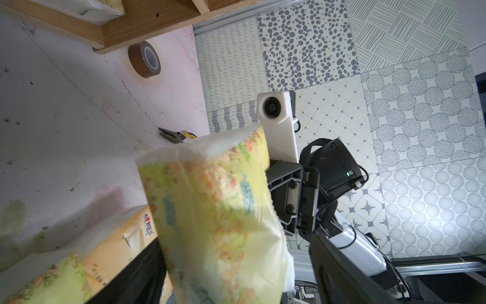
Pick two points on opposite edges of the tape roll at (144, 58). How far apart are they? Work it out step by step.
Actual size: about 5.5 cm
Edge pixels: (131, 64), (157, 55)
Size in the image = sqrt((157 - 131)^2 + (64 - 55)^2) = 28 px
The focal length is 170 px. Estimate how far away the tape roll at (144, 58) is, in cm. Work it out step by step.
Distance = focal length * actual size / size in the image = 170 * 5.5 / 28 = 33.4 cm
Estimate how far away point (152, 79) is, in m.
0.364
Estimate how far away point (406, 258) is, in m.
0.630
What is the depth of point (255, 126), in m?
0.126
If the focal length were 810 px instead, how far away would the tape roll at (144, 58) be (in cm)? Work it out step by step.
Distance = focal length * actual size / size in the image = 810 * 5.5 / 28 = 159.1 cm
